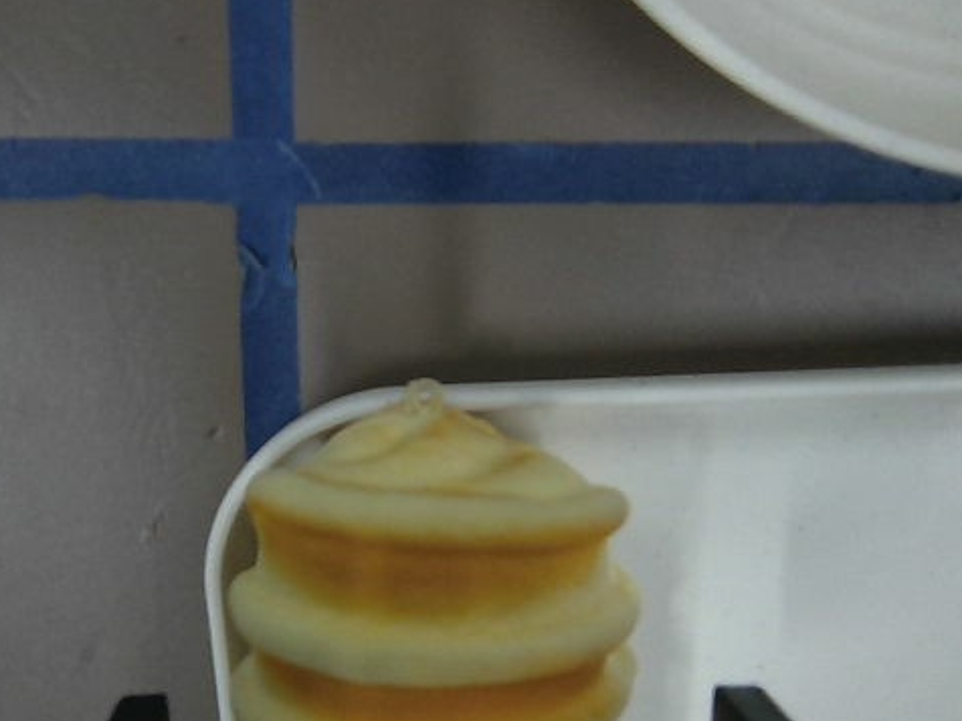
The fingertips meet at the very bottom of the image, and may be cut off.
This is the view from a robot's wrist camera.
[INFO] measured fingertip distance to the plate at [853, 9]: 13.0cm.
